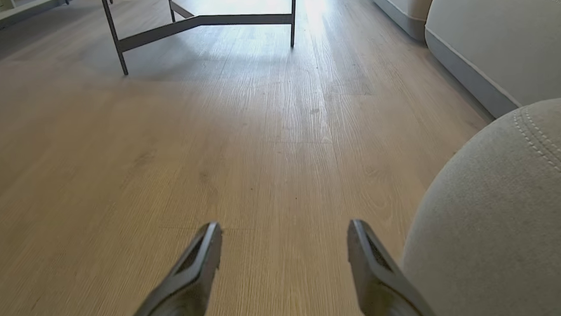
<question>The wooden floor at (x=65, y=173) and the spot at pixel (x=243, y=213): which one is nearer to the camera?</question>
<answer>spot at pixel (x=243, y=213)</answer>
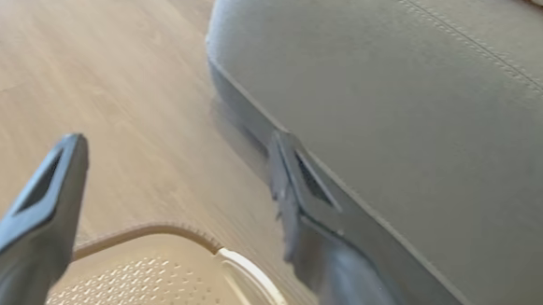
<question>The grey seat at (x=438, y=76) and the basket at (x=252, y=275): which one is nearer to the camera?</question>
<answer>basket</answer>
